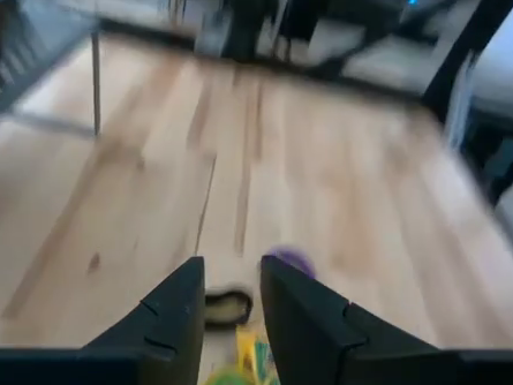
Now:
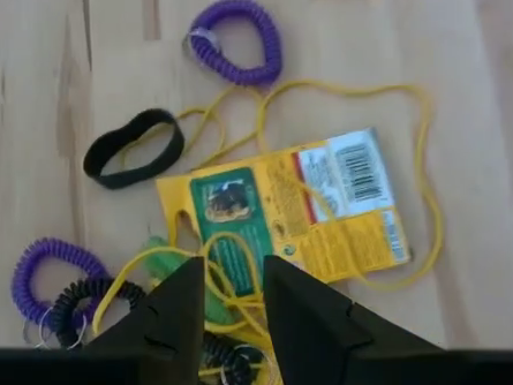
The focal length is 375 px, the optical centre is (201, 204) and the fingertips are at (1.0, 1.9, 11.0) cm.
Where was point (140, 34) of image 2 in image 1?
[231, 242]
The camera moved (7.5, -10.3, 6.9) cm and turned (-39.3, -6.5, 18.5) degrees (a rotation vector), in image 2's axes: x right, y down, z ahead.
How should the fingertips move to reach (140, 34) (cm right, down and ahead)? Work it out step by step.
In image 1: (231, 242)
Lens distortion: small
Corrected for the turn = (231, 242) rotated by (39.3, 6.5, -18.5) degrees = (250, -65)
Parallax in x = 250 − 140 = 110 px
Pixels from centre = 250 − 201 = 49 px
Depth = (focal length × move right − pixels from centre × move ahead) / parallax = (375 × 7.5 − 49 × 6.9) / 110 = (2812.5 − 338.1) / 110 = 2474.4 / 110 = 22.5 cm
Right of the camera = (x − centre x) × depth / focal length = (140 − 201) × 22.5 / 375 = -3.7 cm
Down from the camera = (y − centre y) × depth / focal length = (34 − 204) × 22.5 / 375 = -10.2 cm
Offset = (right, down, depth) − fingertips = (-3.7, -10.2, 22.5) − (1.0, 1.9, 11.0) = (-4.7, -12.1, 11.5) cm
Between the fingers? no
